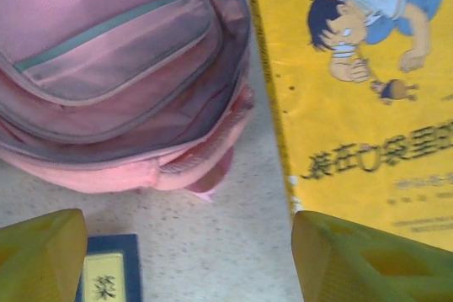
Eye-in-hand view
1. Seen in this image, does the bag seen at x=81, y=32 lie left or right of the gripper?
Left
2. Will the fingertips go beyond the bag seen at x=81, y=32 if the gripper is pushed forward 9.7 cm? (Y/N)
N
